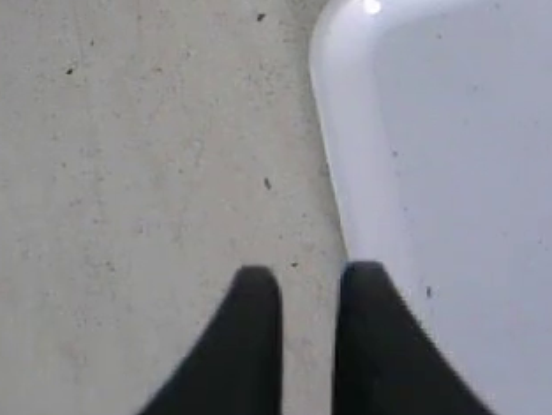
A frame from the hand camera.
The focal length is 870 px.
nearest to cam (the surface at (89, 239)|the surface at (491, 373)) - The surface at (491, 373).
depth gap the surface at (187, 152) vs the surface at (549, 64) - 4.7 cm.
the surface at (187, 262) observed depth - 31.5 cm.
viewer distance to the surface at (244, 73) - 31.1 cm.
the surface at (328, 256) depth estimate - 29.5 cm.
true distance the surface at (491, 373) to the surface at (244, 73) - 13.1 cm.
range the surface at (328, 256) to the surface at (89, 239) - 9.4 cm.
